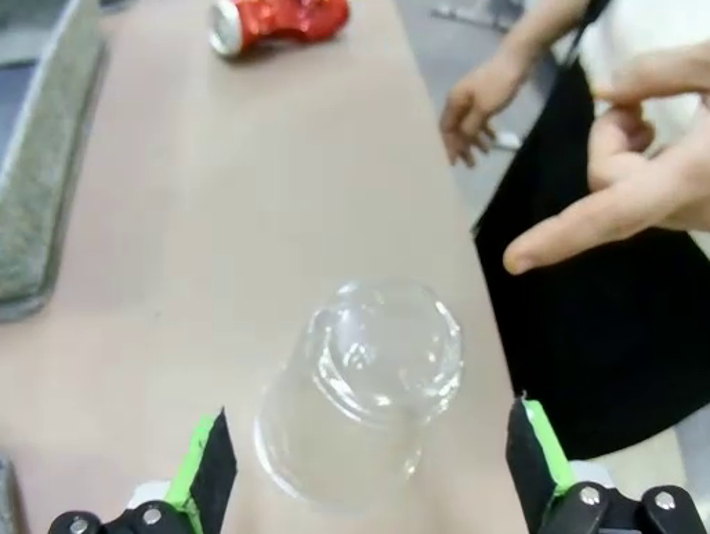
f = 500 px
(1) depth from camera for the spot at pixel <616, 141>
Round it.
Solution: Maybe 0.20 m.
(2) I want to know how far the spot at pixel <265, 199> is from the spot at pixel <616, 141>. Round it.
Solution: Somewhere around 0.22 m.
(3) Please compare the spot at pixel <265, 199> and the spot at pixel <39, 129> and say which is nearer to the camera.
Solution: The spot at pixel <39, 129> is the nearer one.
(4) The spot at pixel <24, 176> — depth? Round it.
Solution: About 0.23 m from the camera.
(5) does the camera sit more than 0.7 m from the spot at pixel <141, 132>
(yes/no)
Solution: No.
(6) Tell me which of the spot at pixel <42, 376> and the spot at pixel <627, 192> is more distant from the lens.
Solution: The spot at pixel <42, 376> is deeper.
